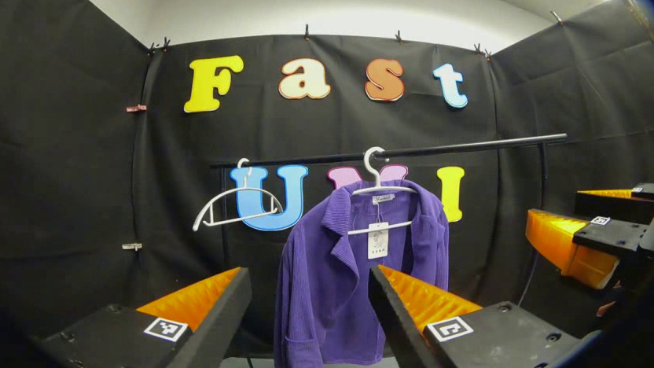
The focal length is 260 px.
Less than 50 centimetres between the lens and point 287,213? (Y/N)

N

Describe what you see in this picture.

A purple jacket on a white hanger and an empty white hanger hang from a metal rail in front of a black backdrop decorated with colourful letters, with orange and black gripper fingers in the foreground.

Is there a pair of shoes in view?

No, no shoes are visible.

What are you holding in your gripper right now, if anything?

My gripper is open and doesn't appear to be holding anything.

